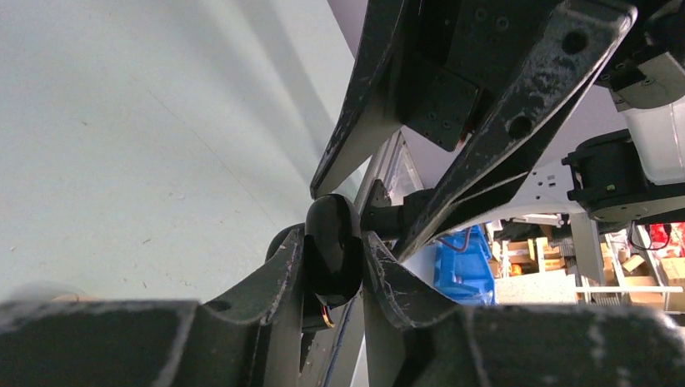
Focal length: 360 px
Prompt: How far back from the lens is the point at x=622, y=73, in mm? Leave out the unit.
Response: 210

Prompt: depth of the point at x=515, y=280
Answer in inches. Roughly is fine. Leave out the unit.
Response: 149

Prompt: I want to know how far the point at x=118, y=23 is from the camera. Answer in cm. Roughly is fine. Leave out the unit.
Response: 32

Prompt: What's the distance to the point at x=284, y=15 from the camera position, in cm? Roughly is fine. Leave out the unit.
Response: 54

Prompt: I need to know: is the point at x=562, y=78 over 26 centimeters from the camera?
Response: No

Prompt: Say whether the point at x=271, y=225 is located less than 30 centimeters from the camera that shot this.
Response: No

